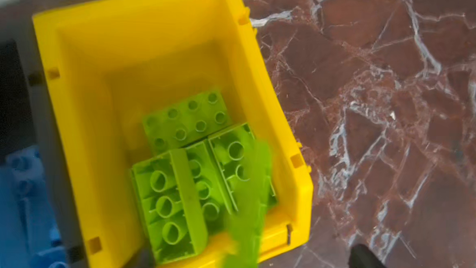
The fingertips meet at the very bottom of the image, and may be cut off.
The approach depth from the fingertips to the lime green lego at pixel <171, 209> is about 75 millimetres.
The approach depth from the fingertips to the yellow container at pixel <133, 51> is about 142 millimetres.
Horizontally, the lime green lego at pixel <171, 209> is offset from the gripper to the left.
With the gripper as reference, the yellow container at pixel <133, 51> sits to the left.
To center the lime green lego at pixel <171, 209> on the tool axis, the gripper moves 55 millimetres to the left and 56 millimetres down.
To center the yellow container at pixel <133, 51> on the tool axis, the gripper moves 91 millimetres to the left and 28 millimetres up.
